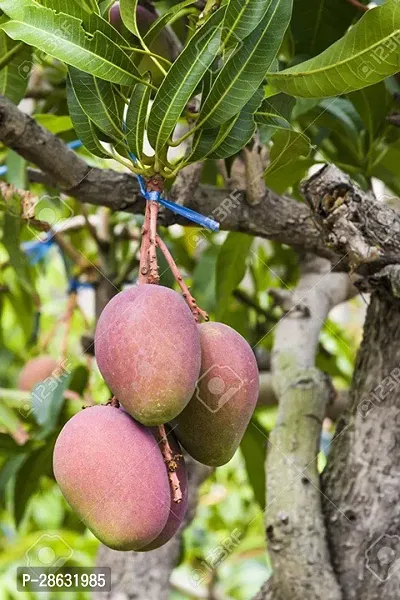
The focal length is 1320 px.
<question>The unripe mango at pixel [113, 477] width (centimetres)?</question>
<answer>Side to side, the width of the unripe mango at pixel [113, 477] is about 7.7 cm.</answer>
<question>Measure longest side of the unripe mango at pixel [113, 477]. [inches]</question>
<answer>The physical length of the unripe mango at pixel [113, 477] comes to roughly 4.3 in.</answer>
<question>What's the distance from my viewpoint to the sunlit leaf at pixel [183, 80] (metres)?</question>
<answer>The distance from the camera to the sunlit leaf at pixel [183, 80] is 1.038 m.</answer>
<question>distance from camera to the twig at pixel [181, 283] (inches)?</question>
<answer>Seen from the camera, the twig at pixel [181, 283] lies at a depth of 40.8 in.</answer>
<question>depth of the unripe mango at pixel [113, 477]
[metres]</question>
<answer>Seen from the camera, the unripe mango at pixel [113, 477] lies at a depth of 0.963 m.</answer>
